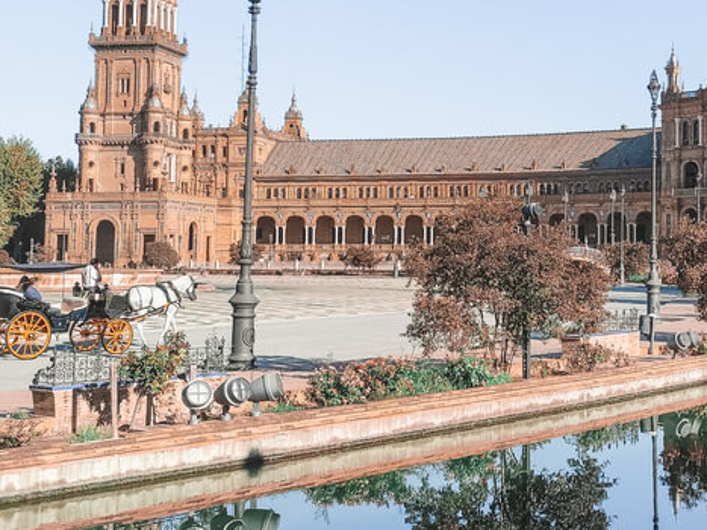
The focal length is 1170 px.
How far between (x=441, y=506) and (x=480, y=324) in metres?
7.44

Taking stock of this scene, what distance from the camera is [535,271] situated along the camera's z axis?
20.9m

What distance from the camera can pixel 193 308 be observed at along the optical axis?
4860 centimetres

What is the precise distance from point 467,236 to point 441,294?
4.61 feet

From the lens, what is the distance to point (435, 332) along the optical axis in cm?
2089

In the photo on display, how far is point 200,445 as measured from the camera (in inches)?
608

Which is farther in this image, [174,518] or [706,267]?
[706,267]

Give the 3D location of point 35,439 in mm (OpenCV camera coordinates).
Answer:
(-3788, 2081, 15058)

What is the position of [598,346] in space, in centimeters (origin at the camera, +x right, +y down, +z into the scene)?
(514, 170, 2429)

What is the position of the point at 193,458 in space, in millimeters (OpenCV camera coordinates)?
(-1963, 2398, 15386)

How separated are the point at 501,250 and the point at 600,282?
2.93 m

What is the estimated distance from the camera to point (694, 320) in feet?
123

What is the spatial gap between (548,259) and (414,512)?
7.88 metres

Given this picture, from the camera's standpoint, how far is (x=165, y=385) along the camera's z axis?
55.5 ft

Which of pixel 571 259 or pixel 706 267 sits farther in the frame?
pixel 706 267

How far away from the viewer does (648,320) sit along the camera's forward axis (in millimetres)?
27677

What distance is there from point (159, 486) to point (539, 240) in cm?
918

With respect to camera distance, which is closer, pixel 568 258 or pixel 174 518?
pixel 174 518

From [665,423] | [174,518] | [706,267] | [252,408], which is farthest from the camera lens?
[706,267]

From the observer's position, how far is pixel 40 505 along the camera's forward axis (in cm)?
1405

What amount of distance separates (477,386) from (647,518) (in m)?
6.18

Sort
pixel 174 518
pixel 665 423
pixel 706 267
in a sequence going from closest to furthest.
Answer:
pixel 174 518 → pixel 665 423 → pixel 706 267

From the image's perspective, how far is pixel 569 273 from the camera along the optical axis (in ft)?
71.8
